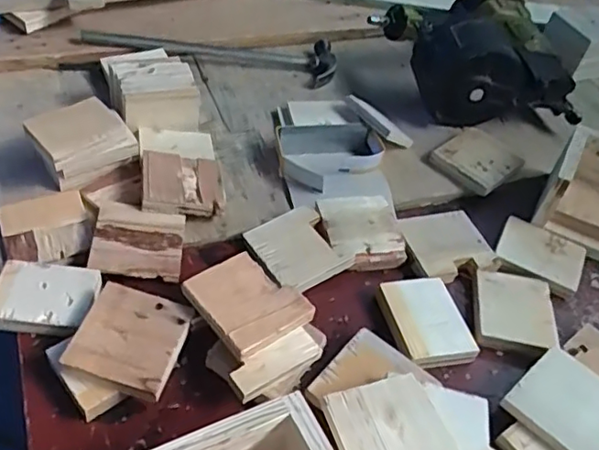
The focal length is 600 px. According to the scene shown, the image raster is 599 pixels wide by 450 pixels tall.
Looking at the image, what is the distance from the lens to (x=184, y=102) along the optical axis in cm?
71.0

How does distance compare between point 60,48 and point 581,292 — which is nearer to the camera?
point 581,292

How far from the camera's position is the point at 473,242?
2.206ft

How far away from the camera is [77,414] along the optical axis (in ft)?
1.612

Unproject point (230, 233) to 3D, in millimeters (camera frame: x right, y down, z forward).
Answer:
(-77, 9, 655)

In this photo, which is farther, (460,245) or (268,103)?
(268,103)

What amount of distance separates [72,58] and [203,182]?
28.6 centimetres

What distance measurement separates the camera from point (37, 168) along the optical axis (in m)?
0.668

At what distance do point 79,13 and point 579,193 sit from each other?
700 millimetres

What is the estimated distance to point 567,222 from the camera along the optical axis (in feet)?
2.326

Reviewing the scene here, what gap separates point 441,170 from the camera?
2.518 feet

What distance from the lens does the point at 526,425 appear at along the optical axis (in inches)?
20.76

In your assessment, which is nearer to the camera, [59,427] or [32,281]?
[59,427]

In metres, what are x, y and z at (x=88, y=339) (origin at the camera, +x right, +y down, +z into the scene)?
(-0.179, 0.097, 0.496)

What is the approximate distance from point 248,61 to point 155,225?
366 millimetres

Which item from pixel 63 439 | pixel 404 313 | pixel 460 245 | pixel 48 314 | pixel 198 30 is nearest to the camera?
pixel 63 439

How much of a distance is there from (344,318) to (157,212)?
0.225 m

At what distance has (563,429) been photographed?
0.524m

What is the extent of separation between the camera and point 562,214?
0.705 m

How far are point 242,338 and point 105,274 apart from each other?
0.543ft

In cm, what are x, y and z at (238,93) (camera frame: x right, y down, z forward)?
(-8.6, -18.4, 83.3)

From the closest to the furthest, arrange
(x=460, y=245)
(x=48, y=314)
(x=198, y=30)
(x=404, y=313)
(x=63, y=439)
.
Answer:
(x=63, y=439)
(x=48, y=314)
(x=404, y=313)
(x=460, y=245)
(x=198, y=30)
